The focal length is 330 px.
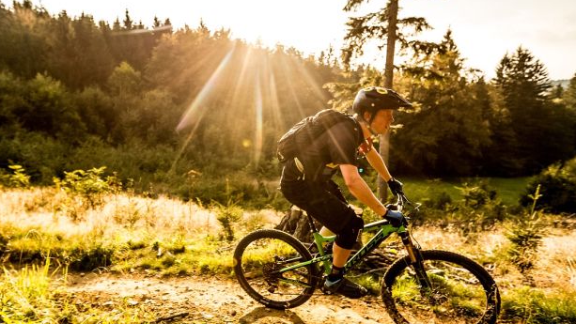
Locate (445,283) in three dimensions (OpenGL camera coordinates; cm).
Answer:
(227, -180, -521)

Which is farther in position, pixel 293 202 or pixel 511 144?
pixel 511 144

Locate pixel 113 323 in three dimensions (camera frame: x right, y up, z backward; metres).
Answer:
(-1.98, -1.82, -3.41)

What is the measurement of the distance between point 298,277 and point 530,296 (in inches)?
137

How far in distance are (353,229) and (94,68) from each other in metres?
47.3

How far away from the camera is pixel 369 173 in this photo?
33712mm

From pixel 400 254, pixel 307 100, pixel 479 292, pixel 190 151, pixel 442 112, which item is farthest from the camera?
pixel 307 100

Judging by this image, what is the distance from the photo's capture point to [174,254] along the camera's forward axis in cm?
648

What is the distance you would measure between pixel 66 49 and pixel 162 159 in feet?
85.5

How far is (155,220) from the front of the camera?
29.3ft

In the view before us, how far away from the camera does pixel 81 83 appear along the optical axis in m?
39.5

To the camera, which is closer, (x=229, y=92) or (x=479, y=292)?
(x=479, y=292)

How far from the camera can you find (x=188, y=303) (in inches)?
181

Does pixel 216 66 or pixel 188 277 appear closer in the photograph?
pixel 188 277

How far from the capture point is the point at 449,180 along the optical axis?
42246 mm

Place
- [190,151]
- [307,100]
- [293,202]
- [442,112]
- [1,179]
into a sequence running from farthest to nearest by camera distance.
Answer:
[307,100] > [442,112] > [190,151] > [1,179] > [293,202]

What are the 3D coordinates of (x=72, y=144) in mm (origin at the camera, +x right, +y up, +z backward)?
(-18959, 1613, -26880)

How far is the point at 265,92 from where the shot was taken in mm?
43875

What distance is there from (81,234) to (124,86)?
113 feet

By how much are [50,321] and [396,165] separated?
4146cm

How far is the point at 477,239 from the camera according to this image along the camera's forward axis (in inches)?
432

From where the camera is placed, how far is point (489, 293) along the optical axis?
4.16 metres

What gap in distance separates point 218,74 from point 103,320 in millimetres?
41028
